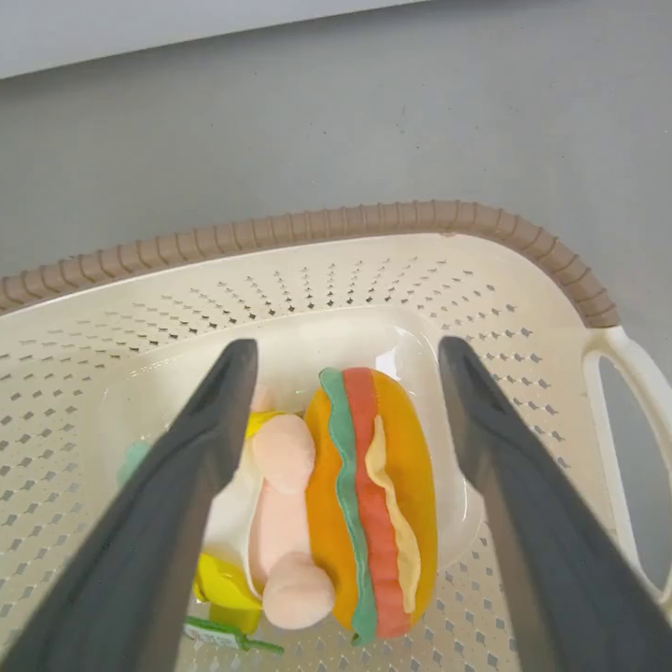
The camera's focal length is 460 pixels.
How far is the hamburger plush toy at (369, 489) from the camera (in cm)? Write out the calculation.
True size ≈ 12.8 cm
Opposite edges: (359, 368), (382, 637)
Size in pixels = √((382 − 359)² + (637 − 368)²) = 270 px
Distance from the camera = focal length × true size ÷ size in pixels = 460 × 12.8 ÷ 270 = 21.8 cm
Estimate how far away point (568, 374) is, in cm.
19.8
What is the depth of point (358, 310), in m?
0.308
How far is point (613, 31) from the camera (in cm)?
34.0
